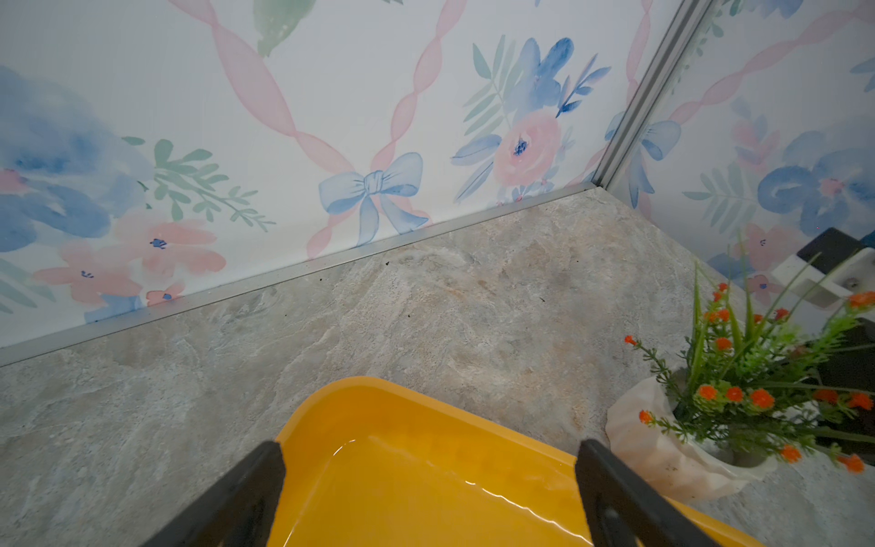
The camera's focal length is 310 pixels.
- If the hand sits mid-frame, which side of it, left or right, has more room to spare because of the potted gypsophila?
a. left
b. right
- a
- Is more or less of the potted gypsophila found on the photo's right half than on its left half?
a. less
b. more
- b
